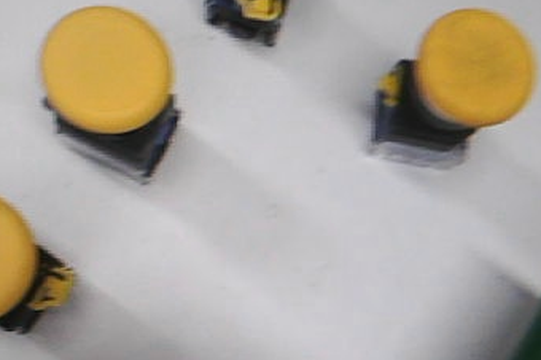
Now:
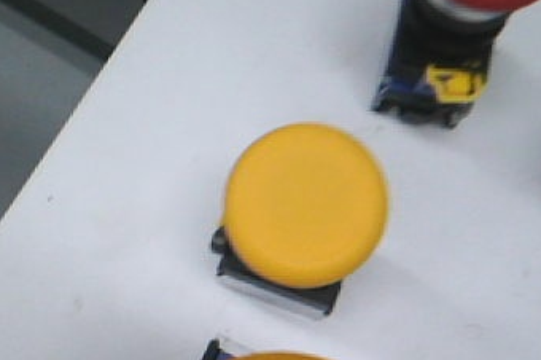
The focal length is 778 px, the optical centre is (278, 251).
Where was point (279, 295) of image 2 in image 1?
[102, 153]
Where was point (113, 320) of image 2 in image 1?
out of view
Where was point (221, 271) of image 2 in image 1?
[58, 129]
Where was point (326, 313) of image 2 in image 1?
[146, 175]
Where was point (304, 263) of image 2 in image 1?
[99, 114]
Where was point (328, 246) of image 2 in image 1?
[120, 103]
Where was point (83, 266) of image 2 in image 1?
out of view
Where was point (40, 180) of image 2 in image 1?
out of view
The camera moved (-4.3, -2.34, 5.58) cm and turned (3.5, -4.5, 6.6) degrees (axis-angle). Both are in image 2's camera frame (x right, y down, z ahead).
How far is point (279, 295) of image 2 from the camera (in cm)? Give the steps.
Match in image 1: (102, 153)
Lens distortion: small
Without the rotation = (102, 153) rotated by (-3.5, 4.5, -6.6) degrees = (159, 219)
Disparity in x = 159 - 279 = -120 px
Pixels from centre = 159 - 278 = -119 px
Depth = (focal length × move right - pixels from centre × move ahead) / disparity = (778 × (-4.3) - (-119) × 5.58) / (-120) = (-3345.4 - (-664.02)) / (-120) = -2681.38 / (-120) = 22.3 cm
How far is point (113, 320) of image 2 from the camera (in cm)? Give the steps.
Match in image 1: out of view, so can't triangulate
Estimated depth ≈ 24.5 cm
